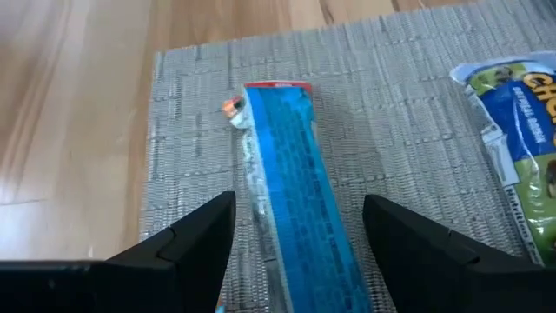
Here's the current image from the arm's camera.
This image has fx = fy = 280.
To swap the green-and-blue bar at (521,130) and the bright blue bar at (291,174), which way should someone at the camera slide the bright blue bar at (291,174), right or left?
right
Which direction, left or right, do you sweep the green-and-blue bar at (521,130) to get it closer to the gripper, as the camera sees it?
left
